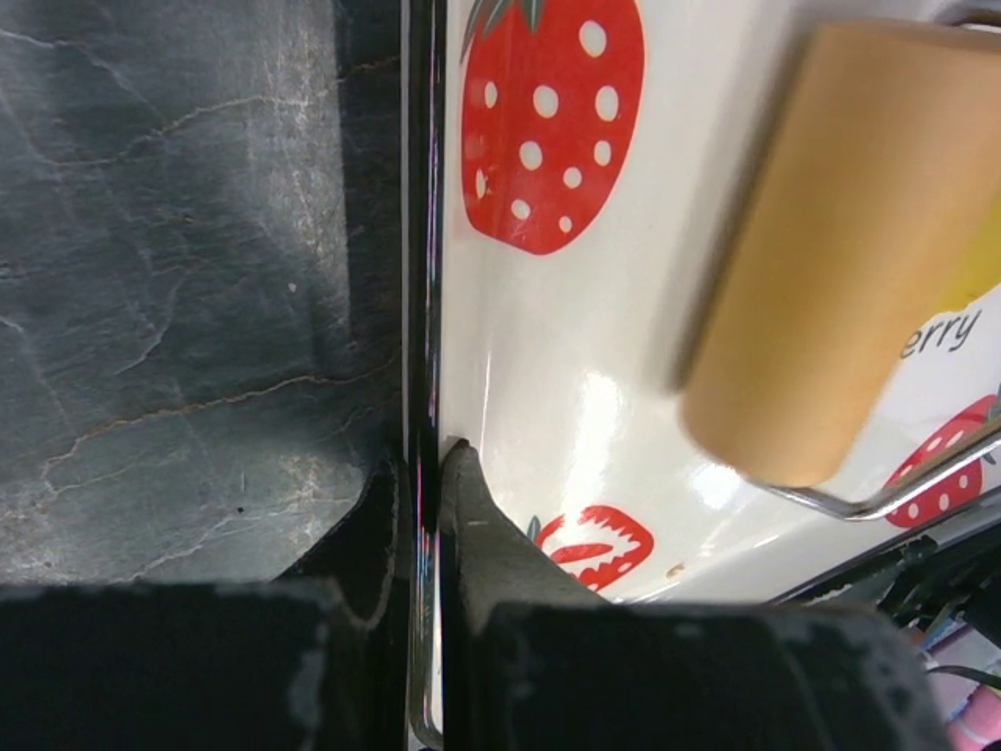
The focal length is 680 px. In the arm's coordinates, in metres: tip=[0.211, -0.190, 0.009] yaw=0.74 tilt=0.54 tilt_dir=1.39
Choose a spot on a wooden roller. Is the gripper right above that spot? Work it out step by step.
Wooden roller: at (917, 100)
Spot straight below the gripper: (421, 451)
Gap right in the picture ≈ 0.085 m
Gap up in the picture ≈ 0.074 m
Picture right, in the arm's axes = (cos(yaw), sin(yaw)) = (cos(0.74), sin(0.74)) = (0.738, 0.674)
Picture up, in the arm's axes = (-sin(yaw), cos(yaw)) = (-0.674, 0.738)
Move = gap right × picture right + gap up × picture up = 0.085 × (0.738, 0.674) + 0.074 × (-0.674, 0.738) = (0.013, 0.112) m
New position = tip + move = (0.211, -0.190) + (0.013, 0.112) = (0.224, -0.078) m
Length of the move = √(0.013² + 0.112²) = 0.113 m
Lined up (within 0.02 m)? 0.113 ≥ 0.02, so no
